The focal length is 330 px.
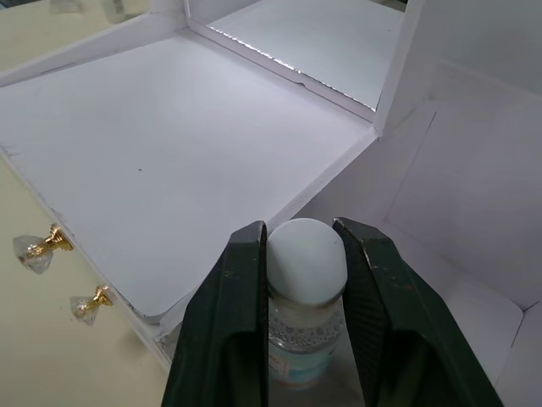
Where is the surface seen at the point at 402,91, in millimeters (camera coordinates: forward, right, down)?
(140, 55, -45)

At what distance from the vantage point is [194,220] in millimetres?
115

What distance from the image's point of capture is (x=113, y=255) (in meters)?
0.106

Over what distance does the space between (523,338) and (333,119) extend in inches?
7.10

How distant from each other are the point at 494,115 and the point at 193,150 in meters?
0.156

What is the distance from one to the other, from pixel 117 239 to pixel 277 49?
14.1cm

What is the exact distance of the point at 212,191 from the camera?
12.5 cm

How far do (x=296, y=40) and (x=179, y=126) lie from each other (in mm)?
99

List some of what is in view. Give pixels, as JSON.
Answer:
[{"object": "clear bottle", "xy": [306, 339]}]

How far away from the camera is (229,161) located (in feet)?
0.446

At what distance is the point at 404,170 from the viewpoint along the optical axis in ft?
0.708

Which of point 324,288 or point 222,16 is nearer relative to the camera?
point 324,288

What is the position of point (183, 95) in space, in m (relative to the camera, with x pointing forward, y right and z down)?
(0.168, -0.044, -0.052)

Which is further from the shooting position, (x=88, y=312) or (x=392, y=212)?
(x=392, y=212)

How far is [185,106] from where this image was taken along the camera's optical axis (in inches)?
6.37

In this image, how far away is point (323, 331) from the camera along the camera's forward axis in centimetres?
9.3

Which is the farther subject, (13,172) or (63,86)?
(63,86)

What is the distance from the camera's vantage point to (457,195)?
0.203 m
